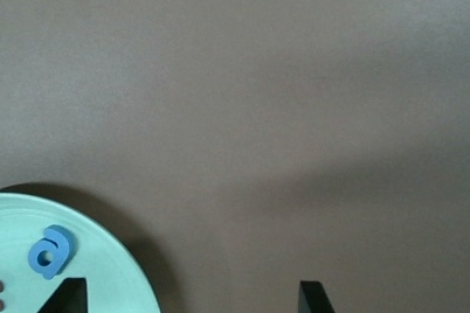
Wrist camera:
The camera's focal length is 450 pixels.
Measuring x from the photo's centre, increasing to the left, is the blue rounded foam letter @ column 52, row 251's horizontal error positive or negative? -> Positive.
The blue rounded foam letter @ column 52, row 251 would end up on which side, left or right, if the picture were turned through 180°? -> Right.
